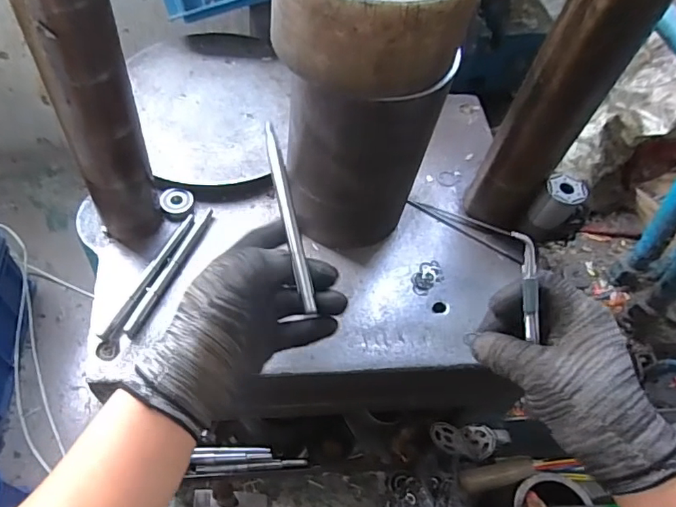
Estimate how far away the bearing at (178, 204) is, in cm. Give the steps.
Endpoints: (159, 204), (194, 204)
Actual span ~ 3.8 cm
Span in pixels = 194 - 159 = 35 px
Focal length ~ 500 px
Depth = focal length * actual span / span in pixels = 500 * 3.8 / 35 = 54.3 cm
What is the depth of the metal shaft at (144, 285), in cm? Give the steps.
Endpoints: (193, 217), (101, 341)
Actual span ~ 15.5 cm
Span in pixels = sqrt((193 - 101)**2 + (341 - 217)**2) = 154 px
Depth = focal length * actual span / span in pixels = 500 * 15.5 / 154 = 50.3 cm
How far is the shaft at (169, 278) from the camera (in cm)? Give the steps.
Endpoints: (212, 210), (126, 336)
Actual span ~ 15.4 cm
Span in pixels = sqrt((212 - 126)**2 + (336 - 210)**2) = 153 px
Depth = focal length * actual span / span in pixels = 500 * 15.4 / 153 = 50.3 cm
